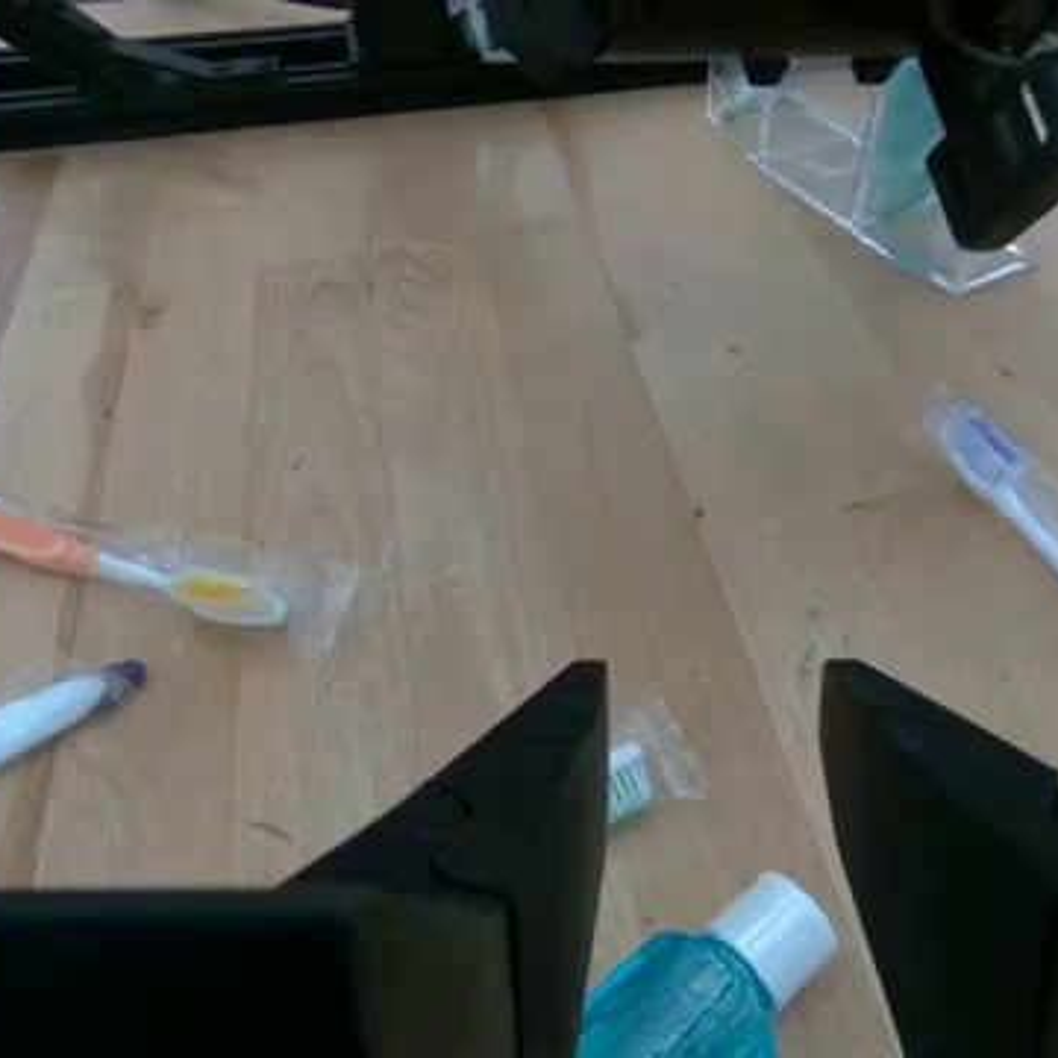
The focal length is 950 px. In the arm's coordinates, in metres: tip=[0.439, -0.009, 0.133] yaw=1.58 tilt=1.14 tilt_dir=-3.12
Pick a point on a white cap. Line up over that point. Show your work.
White cap: at (777, 927)
Where the gripper would land: (692, 1024)
Offset right in the picture ~ 0.018 m
Offset up in the picture ~ 0.019 m
Picture right, in the arm's axes = (cos(yaw), sin(yaw)) = (cos(1.58), sin(1.58)) = (-0.009, 1.000)
Picture up, in the arm's axes = (-sin(yaw), cos(yaw)) = (-1.000, -0.009)
Move = offset right * picture right + offset up * picture up = 0.018 * (-0.009, 1.000) + 0.019 * (-1.000, -0.009) = (-0.019, 0.018) m
Target = tip + move = (0.439, -0.009) + (-0.019, 0.018) = (0.420, 0.009) m
Distance to move = sqrt((-0.019)**2 + 0.018**2) = 0.026 m
Lined up before moving (within 0.02 m)? 0.026 >= 0.02, so no
